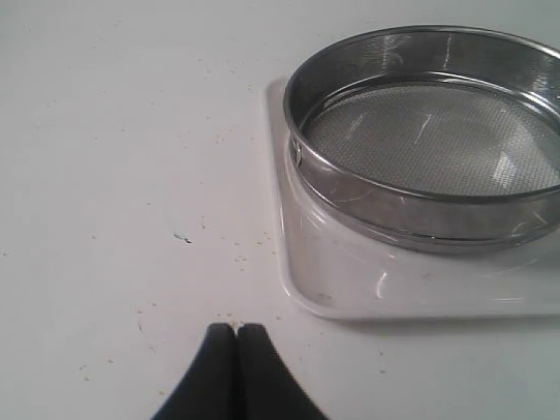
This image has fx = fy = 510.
### How far sideways must you move the gripper to be aligned with the white tray seen at x=353, y=291? (in cm)
right: 7.0

### How far does the TCP still need to travel forward to reach the level of the sieve seen at x=431, y=136? (in cm)
28.2

### tcp to the white tray seen at x=353, y=291 along the approach axis, how far
(in cm)
15.7

### Where does the sieve seen at x=431, y=136 sit laterally compared with the fingertips? (in cm)
right: 15.1

